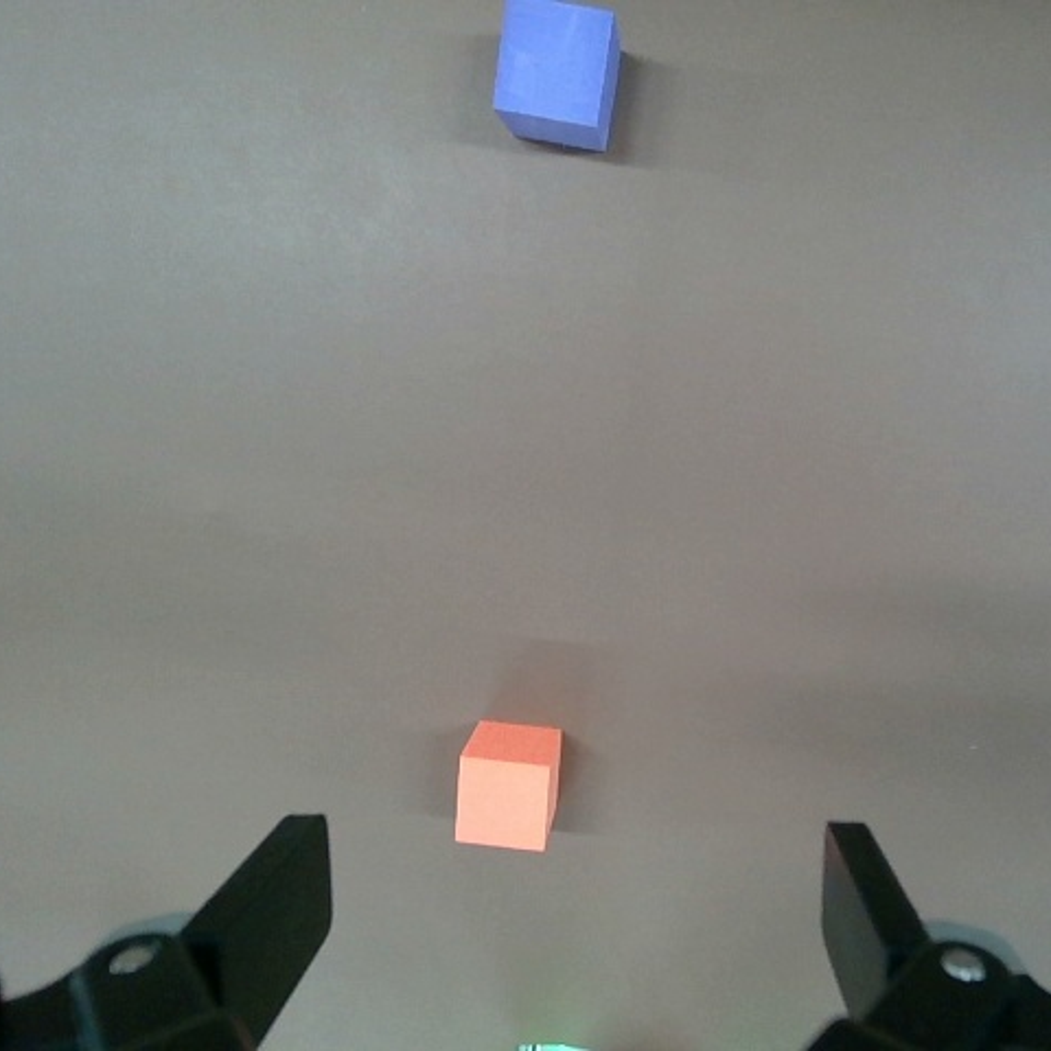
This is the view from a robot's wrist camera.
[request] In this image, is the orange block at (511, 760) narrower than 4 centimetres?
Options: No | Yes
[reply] No
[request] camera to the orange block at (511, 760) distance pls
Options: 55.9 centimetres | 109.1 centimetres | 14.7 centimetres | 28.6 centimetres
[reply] 55.9 centimetres
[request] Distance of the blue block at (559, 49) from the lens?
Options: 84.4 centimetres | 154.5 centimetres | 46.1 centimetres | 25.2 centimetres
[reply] 46.1 centimetres
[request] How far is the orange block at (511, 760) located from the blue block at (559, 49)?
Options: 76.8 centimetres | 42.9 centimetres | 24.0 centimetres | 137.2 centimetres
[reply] 42.9 centimetres
